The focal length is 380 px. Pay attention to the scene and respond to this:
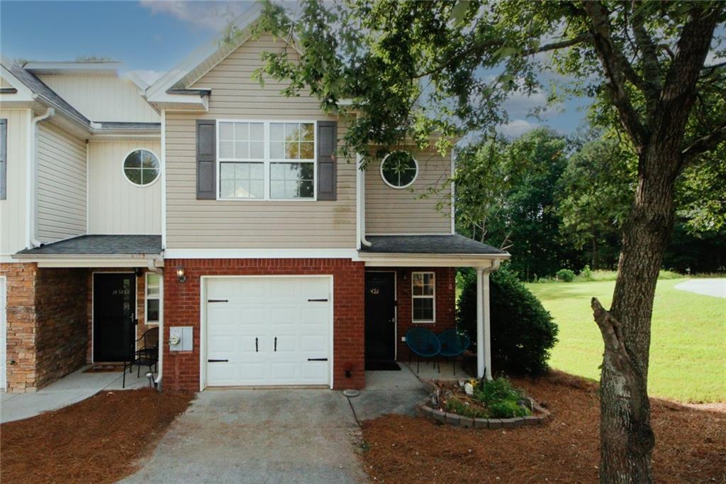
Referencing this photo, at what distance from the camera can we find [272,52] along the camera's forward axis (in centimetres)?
741

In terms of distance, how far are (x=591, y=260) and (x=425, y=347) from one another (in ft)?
112

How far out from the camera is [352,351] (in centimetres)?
738

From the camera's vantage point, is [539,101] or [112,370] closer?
[539,101]

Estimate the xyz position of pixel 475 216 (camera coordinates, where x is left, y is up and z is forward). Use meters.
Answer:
(-2.12, 0.49, 7.27)

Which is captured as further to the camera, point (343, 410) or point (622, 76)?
point (343, 410)

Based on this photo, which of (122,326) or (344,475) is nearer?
(344,475)

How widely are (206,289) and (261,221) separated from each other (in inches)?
66.4

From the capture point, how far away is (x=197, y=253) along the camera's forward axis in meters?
7.20

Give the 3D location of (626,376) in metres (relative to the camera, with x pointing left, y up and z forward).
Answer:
(-2.64, -1.35, 3.86)

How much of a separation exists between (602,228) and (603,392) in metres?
4.33

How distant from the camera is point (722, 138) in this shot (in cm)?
425

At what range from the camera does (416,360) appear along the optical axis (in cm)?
948

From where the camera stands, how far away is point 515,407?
6.09m

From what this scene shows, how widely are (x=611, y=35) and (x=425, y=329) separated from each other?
6.57 meters

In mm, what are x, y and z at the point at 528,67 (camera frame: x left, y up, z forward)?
(-2366, 2498, 5496)

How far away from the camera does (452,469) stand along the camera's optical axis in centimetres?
462

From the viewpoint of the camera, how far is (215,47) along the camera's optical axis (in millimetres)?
7027

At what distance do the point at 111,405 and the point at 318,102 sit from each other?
6.47 metres

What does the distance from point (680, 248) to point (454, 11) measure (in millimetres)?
41778

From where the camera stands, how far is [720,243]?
104ft

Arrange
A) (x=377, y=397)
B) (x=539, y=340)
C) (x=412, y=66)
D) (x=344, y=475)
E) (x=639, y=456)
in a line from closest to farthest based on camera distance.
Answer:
1. (x=639, y=456)
2. (x=344, y=475)
3. (x=412, y=66)
4. (x=377, y=397)
5. (x=539, y=340)

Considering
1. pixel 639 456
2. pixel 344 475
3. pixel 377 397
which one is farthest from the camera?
pixel 377 397
